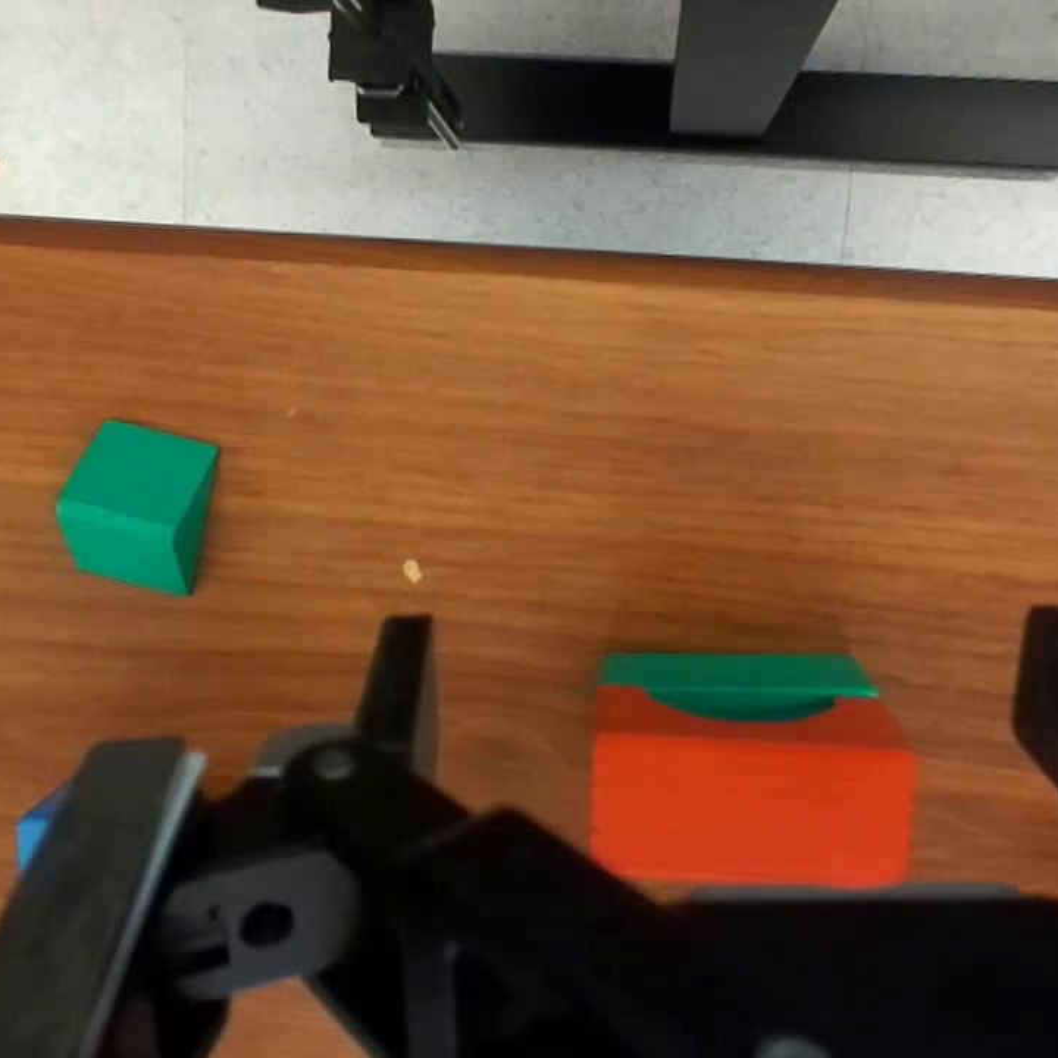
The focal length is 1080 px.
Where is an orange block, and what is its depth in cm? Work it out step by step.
Position in the image: (729, 803)
Opposite edges: (591, 781), (912, 798)
Size in the image = sqrt((912 - 591)^2 + (798 - 781)^2) = 321 px
Physical size ≈ 6.3 cm
Distance from the camera = focal length * physical size / size in the image = 1080 * 6.3 / 321 = 21.2 cm
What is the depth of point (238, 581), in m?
0.28
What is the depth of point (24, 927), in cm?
8.9
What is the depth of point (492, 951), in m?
0.08
